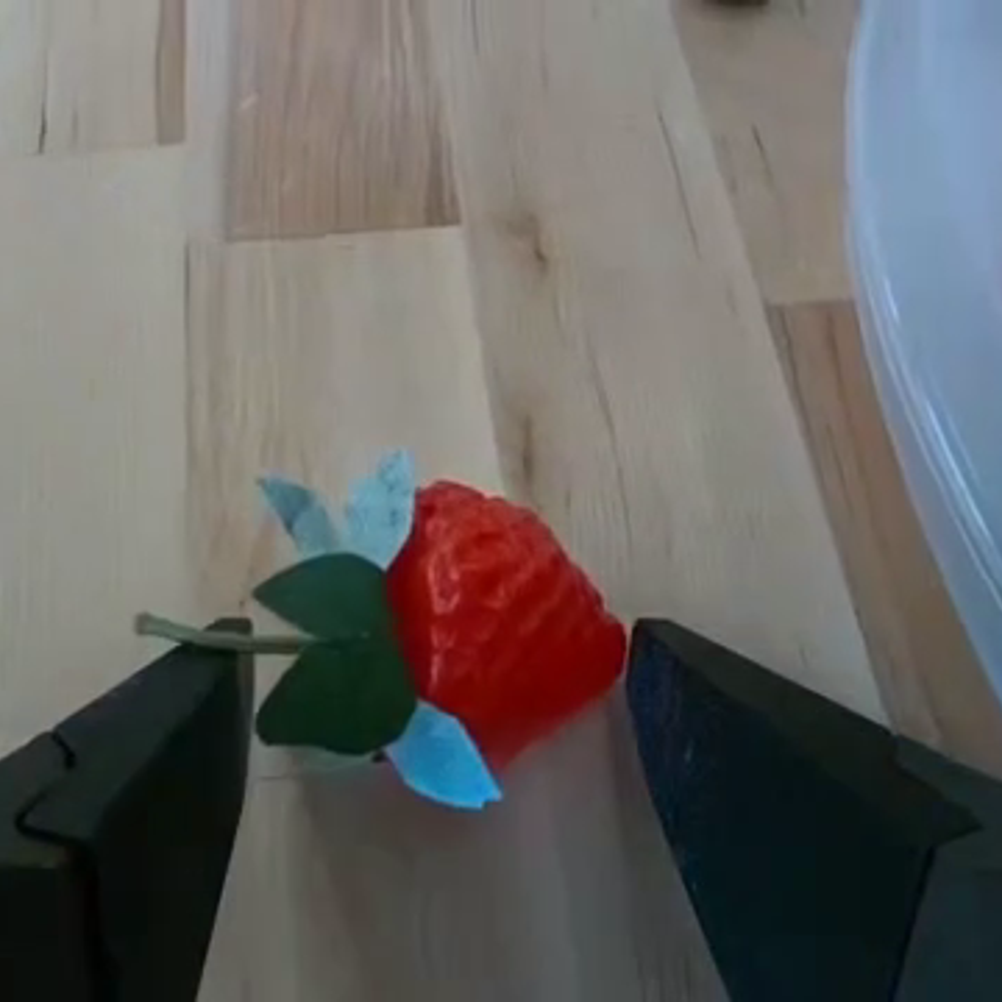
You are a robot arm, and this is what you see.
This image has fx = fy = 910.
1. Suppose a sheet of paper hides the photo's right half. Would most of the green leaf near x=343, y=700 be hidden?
no
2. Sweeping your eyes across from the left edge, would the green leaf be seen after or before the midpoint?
before
